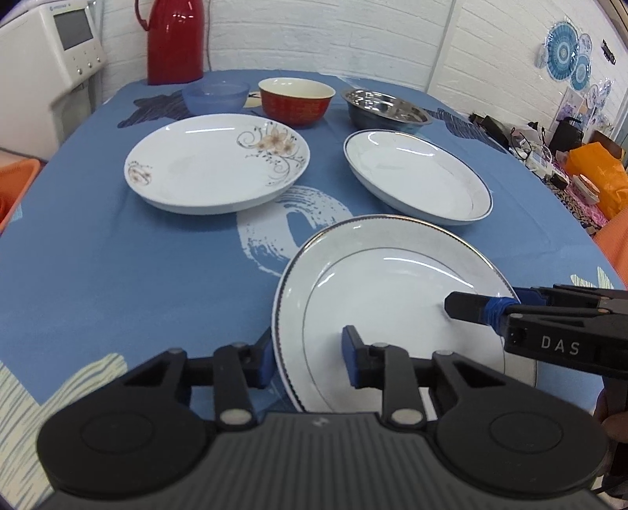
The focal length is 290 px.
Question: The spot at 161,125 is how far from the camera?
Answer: That's 33.9 cm.

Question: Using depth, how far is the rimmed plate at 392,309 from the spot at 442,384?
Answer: It's about 10.8 cm.

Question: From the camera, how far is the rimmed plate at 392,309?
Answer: Close to 18.8 cm.

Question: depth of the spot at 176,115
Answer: Estimated at 36.8 cm.

